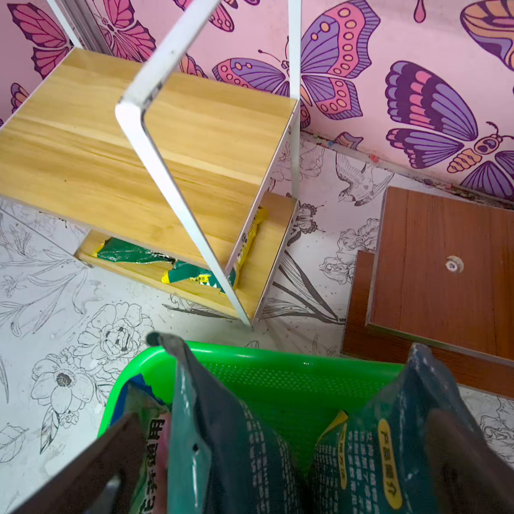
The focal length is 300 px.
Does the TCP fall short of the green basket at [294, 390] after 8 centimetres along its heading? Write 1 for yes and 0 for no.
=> 1
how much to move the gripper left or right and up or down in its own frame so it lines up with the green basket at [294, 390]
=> 0.9 centimetres to the right, 20.7 centimetres down
